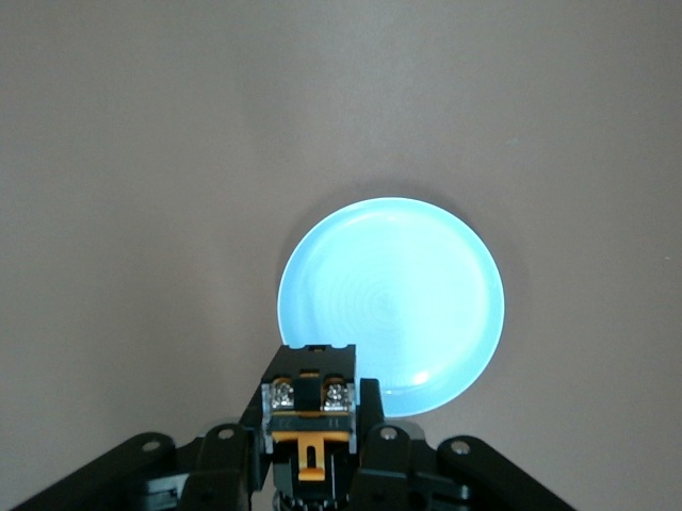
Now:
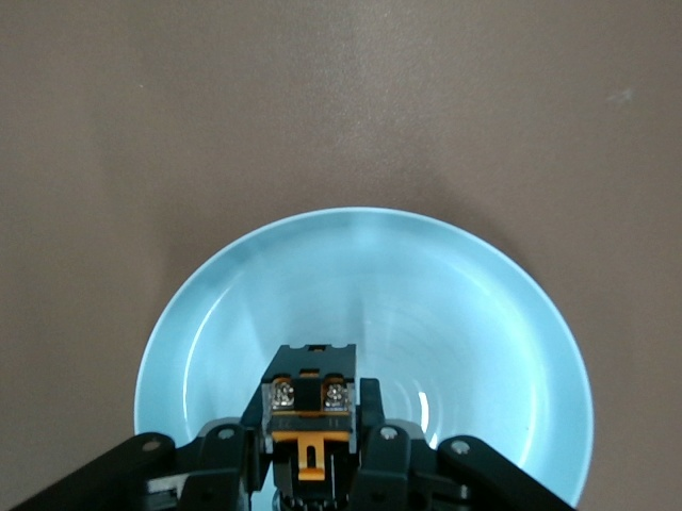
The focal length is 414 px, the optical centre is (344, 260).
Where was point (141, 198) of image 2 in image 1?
[275, 197]
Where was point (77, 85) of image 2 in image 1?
[244, 141]
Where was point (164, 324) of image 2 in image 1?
[292, 258]
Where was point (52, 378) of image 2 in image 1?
[226, 293]
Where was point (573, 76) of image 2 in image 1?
[489, 131]
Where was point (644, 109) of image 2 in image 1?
[524, 146]
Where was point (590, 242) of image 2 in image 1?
[502, 212]
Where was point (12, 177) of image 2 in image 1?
[209, 188]
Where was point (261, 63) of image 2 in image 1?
[336, 128]
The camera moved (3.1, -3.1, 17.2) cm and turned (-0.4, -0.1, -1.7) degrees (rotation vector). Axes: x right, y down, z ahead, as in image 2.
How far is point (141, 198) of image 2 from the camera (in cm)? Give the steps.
Match in image 1: (275, 197)
Lens distortion: small
Without the rotation = (275, 197) rotated by (0.4, 0.1, 1.7) degrees = (278, 192)
Shift in x = 278 − 141 = 137 px
Pixels from centre = 278 − 344 = -66 px
Depth = (focal length × move right − pixels from centre × move ahead) / shift = (414 × 3.1 − (-66) × 17.2) / 137 = (1283.4 − (-1135.2)) / 137 = 2418.6 / 137 = 17.7 cm
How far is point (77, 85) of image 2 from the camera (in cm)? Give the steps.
Match in image 1: (244, 141)
Lens distortion: small
Without the rotation = (244, 141) rotated by (0.4, 0.1, 1.7) degrees = (248, 135)
Shift in x = 248 − 77 = 171 px
Pixels from centre = 248 − 344 = -96 px
Depth = (focal length × move right − pixels from centre × move ahead) / shift = (414 × 3.1 − (-96) × 17.2) / 171 = (1283.4 − (-1651.2)) / 171 = 2934.6 / 171 = 17.2 cm
